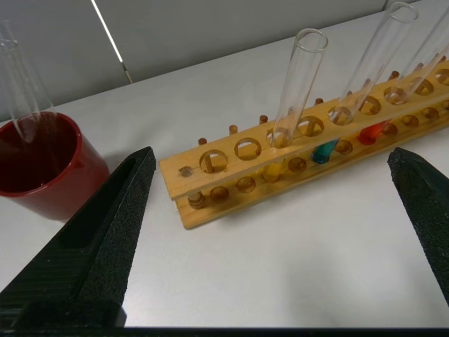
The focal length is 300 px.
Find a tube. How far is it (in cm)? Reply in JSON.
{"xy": [311, 41], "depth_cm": 17.3}
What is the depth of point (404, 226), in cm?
30.7
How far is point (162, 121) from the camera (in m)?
0.369
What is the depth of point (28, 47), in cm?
32.0
